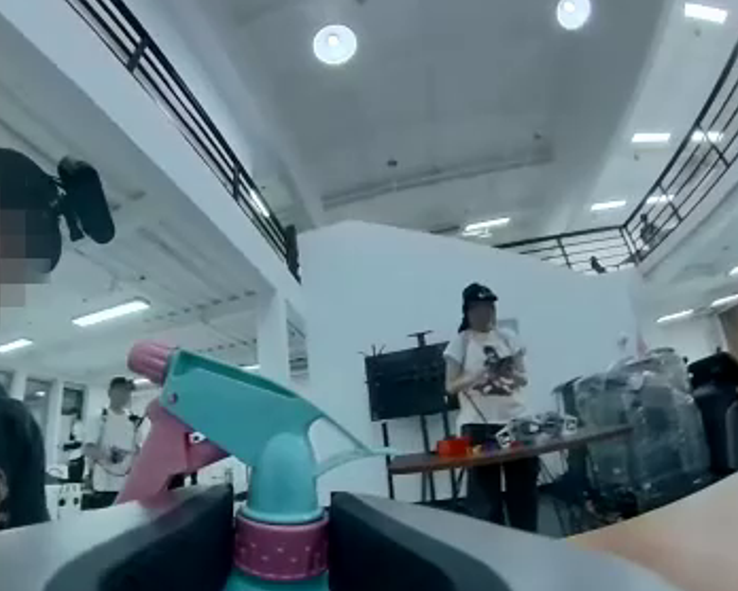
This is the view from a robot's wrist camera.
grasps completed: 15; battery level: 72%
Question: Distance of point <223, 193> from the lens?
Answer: 2.24 m

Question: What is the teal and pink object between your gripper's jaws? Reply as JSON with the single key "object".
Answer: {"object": "spray bottle trigger head"}

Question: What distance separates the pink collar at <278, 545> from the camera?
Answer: 0.08 m

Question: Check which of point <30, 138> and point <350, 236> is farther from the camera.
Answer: point <350, 236>

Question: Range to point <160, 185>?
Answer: 1.67 m

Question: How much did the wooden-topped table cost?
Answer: Can't tell from the photo.

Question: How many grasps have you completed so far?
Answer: I have completed 15 grasps so far.

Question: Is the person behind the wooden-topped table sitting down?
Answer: No, that person is standing.

